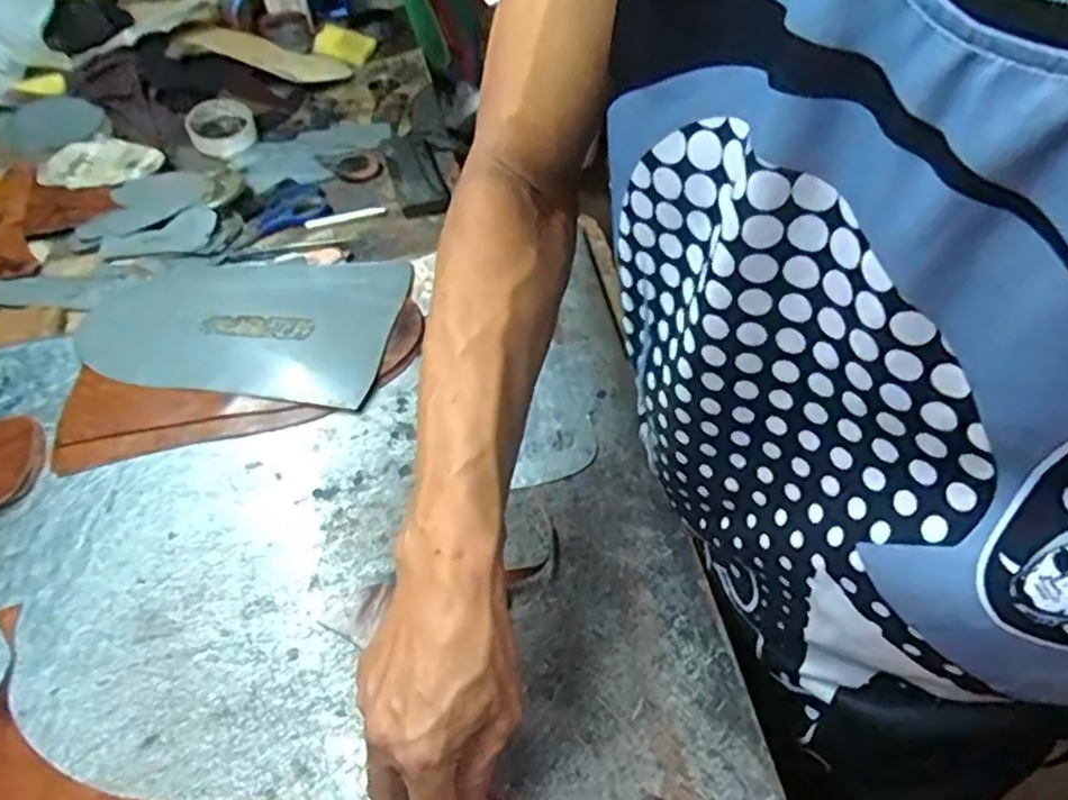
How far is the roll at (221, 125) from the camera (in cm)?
93.9
